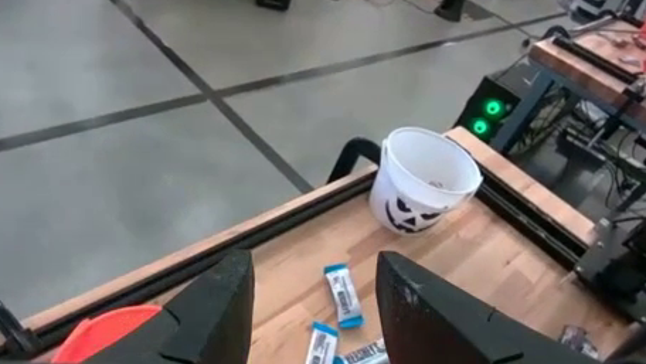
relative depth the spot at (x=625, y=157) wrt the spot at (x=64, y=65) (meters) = 0.5
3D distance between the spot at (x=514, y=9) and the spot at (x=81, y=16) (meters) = 4.5
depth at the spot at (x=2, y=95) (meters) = 1.9
